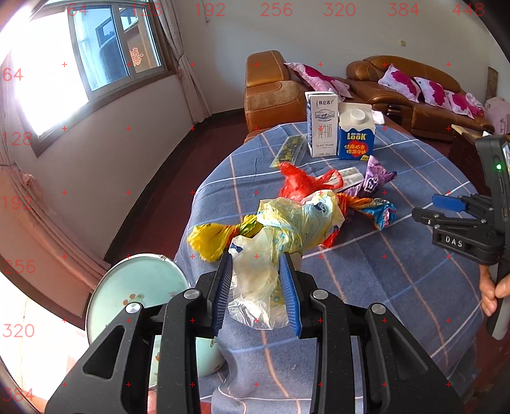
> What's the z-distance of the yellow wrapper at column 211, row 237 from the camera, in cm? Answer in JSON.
{"value_cm": 22.8}
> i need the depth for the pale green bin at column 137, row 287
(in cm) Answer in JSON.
{"value_cm": 30.6}
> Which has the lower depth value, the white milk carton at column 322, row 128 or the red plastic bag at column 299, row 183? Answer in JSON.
{"value": "red plastic bag"}
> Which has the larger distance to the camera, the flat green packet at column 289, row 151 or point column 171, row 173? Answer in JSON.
{"value": "point column 171, row 173"}
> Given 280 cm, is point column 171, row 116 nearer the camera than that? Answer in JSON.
{"value": true}
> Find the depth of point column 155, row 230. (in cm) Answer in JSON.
{"value_cm": 122.5}
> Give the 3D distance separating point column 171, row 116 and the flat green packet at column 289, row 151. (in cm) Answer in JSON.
{"value_cm": 189.9}
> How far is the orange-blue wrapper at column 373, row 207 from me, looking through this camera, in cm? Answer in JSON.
{"value_cm": 22.5}
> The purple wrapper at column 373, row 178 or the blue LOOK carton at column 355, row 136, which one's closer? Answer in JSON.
{"value": "purple wrapper"}
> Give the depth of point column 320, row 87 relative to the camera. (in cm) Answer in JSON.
{"value_cm": 111.9}
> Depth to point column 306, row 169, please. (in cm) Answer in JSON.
{"value_cm": 34.8}
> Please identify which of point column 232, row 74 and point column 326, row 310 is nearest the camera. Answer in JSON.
{"value": "point column 326, row 310"}
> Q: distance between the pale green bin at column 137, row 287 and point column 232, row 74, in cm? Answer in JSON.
{"value_cm": 252.1}
